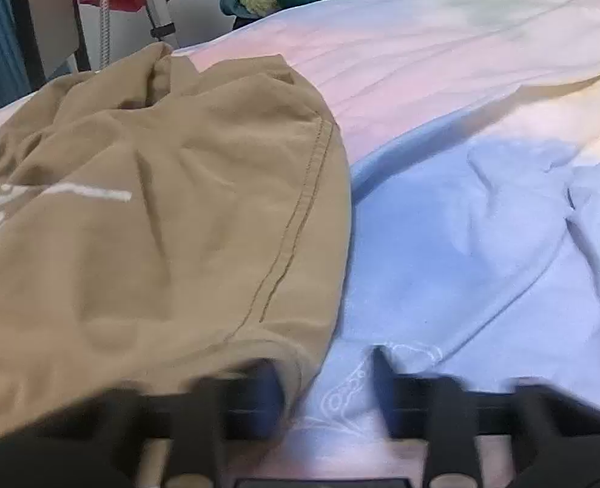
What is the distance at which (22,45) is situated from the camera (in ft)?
2.59

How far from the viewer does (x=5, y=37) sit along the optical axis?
1343 millimetres

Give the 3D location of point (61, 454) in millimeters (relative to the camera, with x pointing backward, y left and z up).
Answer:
(-57, 37, -32)

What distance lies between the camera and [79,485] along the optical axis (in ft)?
0.17

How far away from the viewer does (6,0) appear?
4.144 feet

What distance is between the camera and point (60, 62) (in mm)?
938

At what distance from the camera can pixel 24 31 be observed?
2.539 feet

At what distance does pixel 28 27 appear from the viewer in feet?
2.53

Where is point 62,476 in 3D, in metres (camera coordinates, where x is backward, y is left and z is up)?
(-0.052, 0.035, -0.033)

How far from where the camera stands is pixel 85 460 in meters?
0.06

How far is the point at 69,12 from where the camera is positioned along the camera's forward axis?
0.98 m
